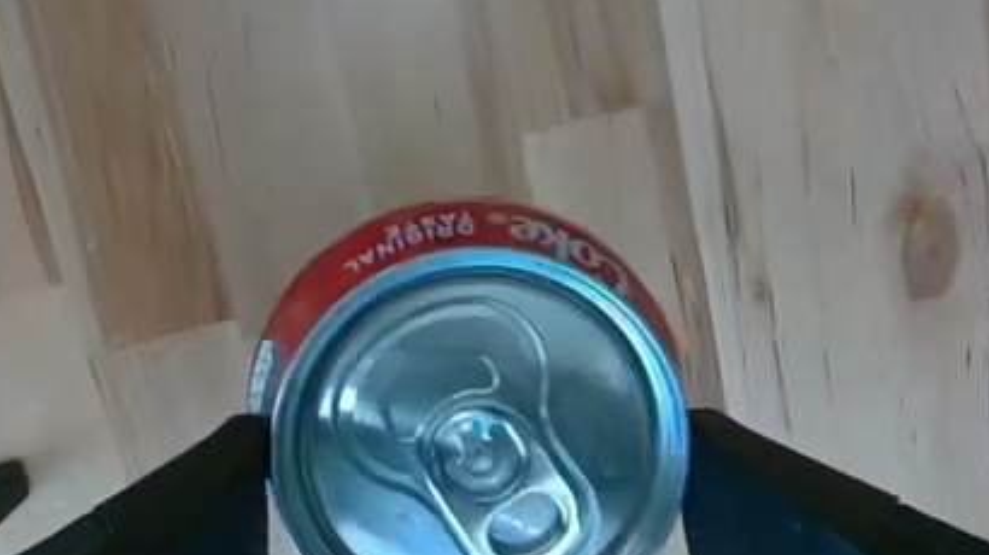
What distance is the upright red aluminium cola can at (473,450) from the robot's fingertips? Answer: 0.8 centimeters
